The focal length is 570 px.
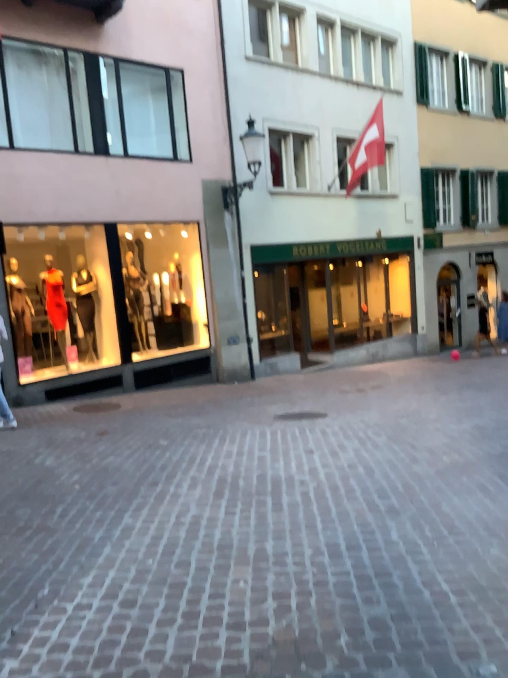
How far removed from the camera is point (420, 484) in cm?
410

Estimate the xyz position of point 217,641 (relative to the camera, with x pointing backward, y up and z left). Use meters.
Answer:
(-2.36, -1.29, 0.15)

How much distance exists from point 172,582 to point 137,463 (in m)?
2.03

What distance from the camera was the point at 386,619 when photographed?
2.44 m

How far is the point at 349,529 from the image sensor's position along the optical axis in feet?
11.1

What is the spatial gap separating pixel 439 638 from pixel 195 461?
282 cm

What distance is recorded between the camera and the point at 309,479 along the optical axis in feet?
14.1

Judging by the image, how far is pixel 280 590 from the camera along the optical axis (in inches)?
107

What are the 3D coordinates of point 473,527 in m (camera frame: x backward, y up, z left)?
(-3.37, -1.16, -1.32)

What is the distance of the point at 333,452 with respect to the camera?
16.0 ft

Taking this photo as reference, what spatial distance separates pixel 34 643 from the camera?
7.93ft

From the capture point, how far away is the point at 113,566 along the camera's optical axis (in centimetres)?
305

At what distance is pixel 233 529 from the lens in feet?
11.3

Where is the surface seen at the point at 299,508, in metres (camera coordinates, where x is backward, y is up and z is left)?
(-3.74, -1.17, -0.31)
